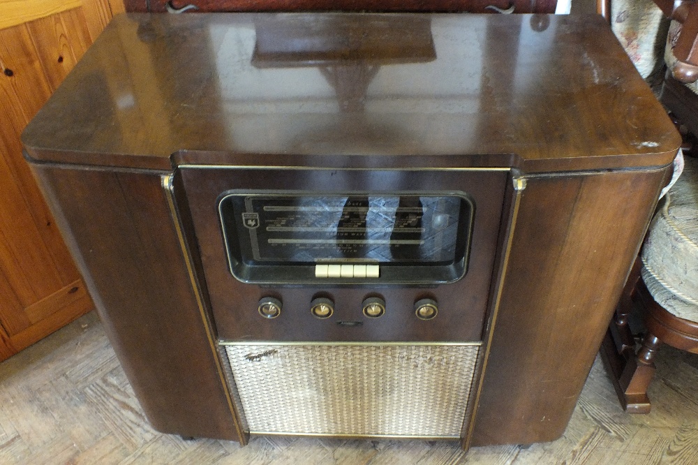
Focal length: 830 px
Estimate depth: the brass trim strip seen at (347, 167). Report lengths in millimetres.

The camera is 1281 mm from the brass trim strip seen at (347, 167).

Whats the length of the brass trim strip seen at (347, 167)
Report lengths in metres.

Probably 0.514 m.

